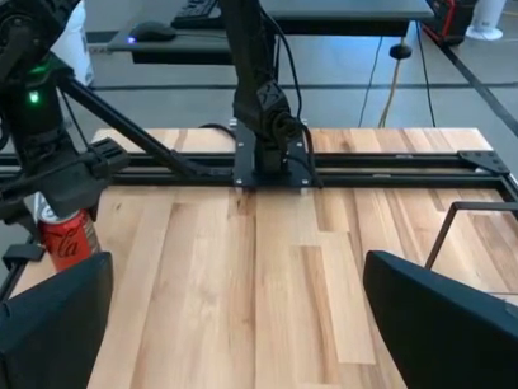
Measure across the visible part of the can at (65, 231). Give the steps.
Actual size ≈ 6.6 cm
Endpoints: (42, 243), (90, 219)
Size in pixels = √((90 - 42)² + (243 - 219)²) = 54 px
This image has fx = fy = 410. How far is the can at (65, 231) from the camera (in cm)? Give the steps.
Depth = focal length · actual size / size in pixels = 410 · 6.6 / 54 = 50.1 cm
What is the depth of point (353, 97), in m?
2.62
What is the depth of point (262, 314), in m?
0.52
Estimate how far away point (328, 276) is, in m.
0.55
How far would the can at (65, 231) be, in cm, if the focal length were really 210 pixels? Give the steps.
Depth = focal length · actual size / size in pixels = 210 · 6.6 / 54 = 25.7 cm
